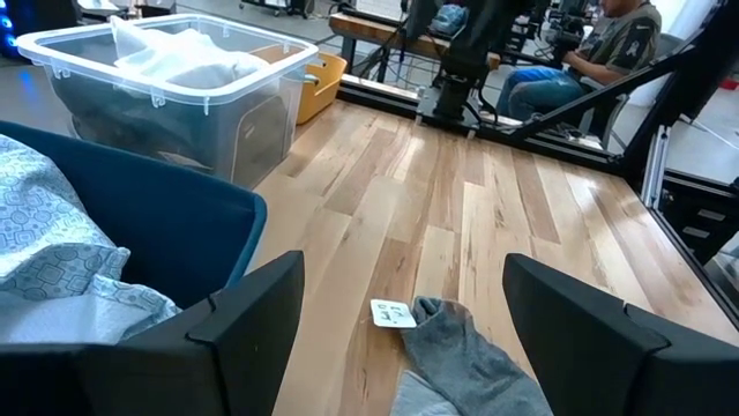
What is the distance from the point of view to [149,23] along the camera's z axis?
1.398 feet

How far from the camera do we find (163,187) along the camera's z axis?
0.769ft

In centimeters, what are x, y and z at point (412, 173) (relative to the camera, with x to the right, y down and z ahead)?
(6.3, -5.7, 57.3)

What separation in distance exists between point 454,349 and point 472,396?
4.1cm

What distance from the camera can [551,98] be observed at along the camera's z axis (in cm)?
205.1

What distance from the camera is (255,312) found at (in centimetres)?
7.2

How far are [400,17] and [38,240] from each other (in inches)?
77.18

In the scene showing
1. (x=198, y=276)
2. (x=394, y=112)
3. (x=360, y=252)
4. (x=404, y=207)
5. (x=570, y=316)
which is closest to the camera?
(x=570, y=316)

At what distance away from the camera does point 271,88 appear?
0.396 meters

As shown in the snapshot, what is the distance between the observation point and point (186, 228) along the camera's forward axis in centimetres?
23.8

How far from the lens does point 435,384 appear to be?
0.284 meters

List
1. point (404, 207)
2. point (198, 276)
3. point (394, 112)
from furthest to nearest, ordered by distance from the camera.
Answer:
point (394, 112)
point (404, 207)
point (198, 276)

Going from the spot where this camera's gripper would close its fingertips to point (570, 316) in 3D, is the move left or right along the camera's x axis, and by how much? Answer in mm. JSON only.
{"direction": "right", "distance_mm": 31}

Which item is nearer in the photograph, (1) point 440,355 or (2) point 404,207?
(1) point 440,355

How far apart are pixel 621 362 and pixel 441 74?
0.739 m

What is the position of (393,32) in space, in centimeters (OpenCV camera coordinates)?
(10.0, -83.8, 175.4)

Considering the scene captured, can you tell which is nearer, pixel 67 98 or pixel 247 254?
pixel 247 254

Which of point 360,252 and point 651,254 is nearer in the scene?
point 360,252

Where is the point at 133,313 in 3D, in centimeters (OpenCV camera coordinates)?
(-9.4, 4.0, 14.6)

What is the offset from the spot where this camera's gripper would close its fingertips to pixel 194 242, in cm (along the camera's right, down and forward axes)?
(-12.6, 0.1, 13.4)

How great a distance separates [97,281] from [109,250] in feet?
0.078

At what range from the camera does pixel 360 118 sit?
715mm

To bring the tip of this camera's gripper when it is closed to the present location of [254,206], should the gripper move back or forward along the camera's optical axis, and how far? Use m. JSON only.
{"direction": "forward", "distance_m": 0.110}

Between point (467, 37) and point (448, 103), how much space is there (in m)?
0.128

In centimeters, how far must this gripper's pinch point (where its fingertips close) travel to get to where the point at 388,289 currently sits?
26.3

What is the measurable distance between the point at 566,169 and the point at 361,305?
0.558m

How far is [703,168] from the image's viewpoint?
118.32 inches
